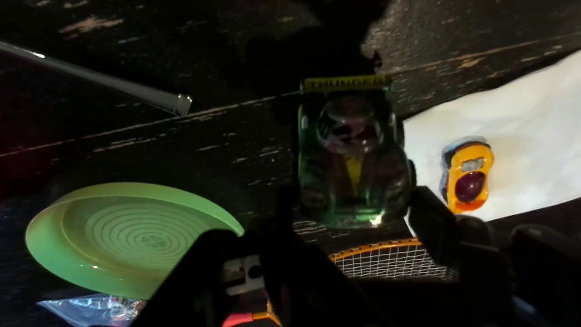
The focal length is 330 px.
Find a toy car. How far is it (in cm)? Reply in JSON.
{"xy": [356, 171], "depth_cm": 15.4}
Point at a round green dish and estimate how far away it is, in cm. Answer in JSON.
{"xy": [114, 234], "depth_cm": 29.2}
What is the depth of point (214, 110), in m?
0.207
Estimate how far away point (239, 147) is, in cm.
23.2
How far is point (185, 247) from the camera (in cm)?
31.6
